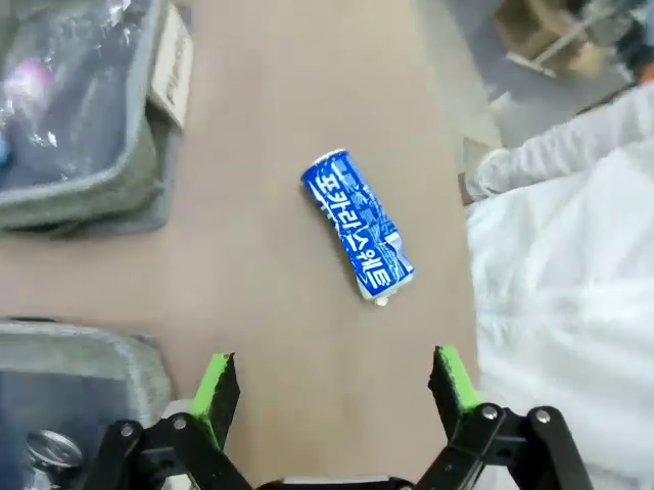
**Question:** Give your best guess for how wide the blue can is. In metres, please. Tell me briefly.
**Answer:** Something like 0.044 metres.

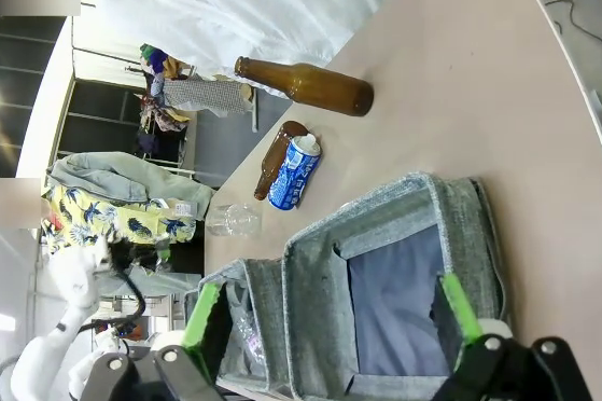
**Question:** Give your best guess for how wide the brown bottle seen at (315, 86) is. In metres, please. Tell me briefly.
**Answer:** Something like 0.050 metres.

